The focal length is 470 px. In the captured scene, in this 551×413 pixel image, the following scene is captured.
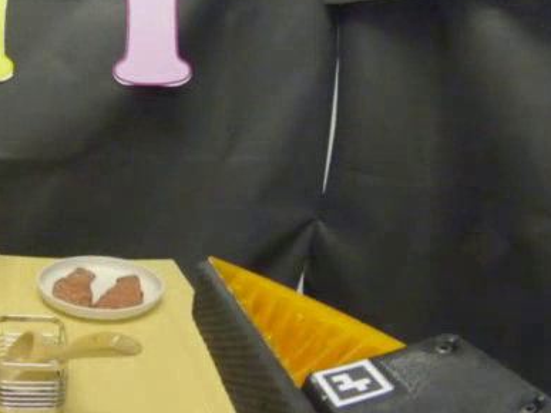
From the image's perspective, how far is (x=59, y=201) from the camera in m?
0.868

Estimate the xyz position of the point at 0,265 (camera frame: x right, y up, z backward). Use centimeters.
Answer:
(-47.2, -14.4, -71.1)

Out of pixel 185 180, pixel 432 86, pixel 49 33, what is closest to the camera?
pixel 49 33

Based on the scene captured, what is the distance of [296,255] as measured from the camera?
3.937ft

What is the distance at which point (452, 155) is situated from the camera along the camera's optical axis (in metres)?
0.865

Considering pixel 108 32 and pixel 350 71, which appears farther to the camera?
pixel 350 71

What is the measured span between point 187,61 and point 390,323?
2.621 feet

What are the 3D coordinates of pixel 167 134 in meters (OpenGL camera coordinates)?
(-0.230, 0.173, -0.937)

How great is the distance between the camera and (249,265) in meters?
1.141

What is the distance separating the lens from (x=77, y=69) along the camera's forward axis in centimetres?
80.8

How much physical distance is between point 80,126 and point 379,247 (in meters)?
0.720

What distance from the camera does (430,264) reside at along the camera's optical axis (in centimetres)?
91.0

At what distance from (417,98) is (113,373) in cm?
78.5

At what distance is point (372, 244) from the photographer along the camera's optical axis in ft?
3.417

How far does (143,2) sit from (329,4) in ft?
1.615

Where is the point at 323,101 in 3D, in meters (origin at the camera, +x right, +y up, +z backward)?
(0.126, 0.276, -1.101)

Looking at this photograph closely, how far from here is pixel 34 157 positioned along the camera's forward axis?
0.814 meters

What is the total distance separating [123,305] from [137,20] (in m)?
0.640

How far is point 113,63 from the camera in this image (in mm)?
840

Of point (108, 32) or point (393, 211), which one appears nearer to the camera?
point (108, 32)

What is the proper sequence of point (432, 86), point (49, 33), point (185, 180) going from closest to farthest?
point (49, 33) → point (432, 86) → point (185, 180)

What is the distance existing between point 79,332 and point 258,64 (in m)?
0.744

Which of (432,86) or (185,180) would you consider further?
(185,180)
